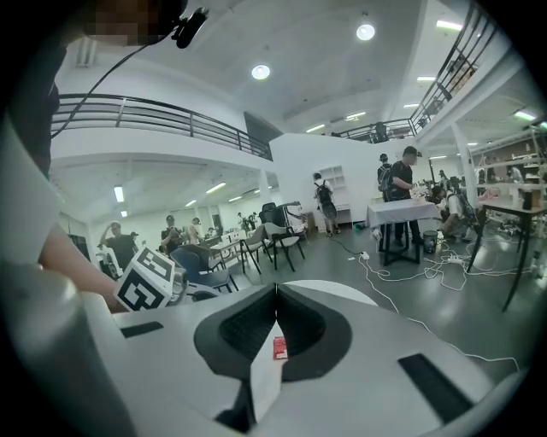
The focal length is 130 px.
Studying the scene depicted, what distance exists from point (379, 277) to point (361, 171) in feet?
11.552

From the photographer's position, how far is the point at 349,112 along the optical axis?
5855 millimetres

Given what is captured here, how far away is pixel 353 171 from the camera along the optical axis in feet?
11.866

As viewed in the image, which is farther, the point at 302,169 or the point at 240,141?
the point at 302,169

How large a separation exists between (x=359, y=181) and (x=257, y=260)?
383.4 centimetres

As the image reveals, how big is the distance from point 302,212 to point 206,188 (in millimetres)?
3782

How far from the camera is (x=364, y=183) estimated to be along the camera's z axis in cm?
353.5

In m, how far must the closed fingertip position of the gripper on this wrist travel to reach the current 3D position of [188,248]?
1.761

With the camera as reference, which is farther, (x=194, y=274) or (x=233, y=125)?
(x=233, y=125)

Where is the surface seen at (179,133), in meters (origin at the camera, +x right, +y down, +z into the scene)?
(-2.184, -1.936, 2.207)

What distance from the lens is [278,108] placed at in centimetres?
547.1

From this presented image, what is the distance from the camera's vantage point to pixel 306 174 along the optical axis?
4.360m

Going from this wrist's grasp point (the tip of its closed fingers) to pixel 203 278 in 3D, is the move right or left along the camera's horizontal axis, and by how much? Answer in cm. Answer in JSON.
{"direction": "left", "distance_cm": 84.4}

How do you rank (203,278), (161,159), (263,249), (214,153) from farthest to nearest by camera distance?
(263,249)
(214,153)
(161,159)
(203,278)

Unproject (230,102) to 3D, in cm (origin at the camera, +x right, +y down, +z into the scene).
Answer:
(-162.9, -416.7, 355.2)

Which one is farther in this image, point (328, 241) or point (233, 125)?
point (233, 125)

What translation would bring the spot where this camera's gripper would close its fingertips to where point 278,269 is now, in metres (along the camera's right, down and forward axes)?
(0.055, 0.862, 2.081)

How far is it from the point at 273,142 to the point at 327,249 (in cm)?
459.9

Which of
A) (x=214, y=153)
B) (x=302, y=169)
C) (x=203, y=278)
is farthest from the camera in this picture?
(x=302, y=169)

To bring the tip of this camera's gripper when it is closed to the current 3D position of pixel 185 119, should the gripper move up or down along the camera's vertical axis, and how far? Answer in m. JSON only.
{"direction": "up", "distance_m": 2.451}

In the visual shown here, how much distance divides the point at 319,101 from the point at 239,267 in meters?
8.207

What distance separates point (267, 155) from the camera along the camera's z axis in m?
5.125

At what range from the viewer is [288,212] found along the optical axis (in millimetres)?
3587

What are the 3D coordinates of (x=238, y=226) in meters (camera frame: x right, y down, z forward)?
(-1.965, 0.451, 6.551)

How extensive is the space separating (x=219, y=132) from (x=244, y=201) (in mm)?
4025

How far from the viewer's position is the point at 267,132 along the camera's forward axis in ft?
21.543

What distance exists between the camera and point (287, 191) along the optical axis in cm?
488.0
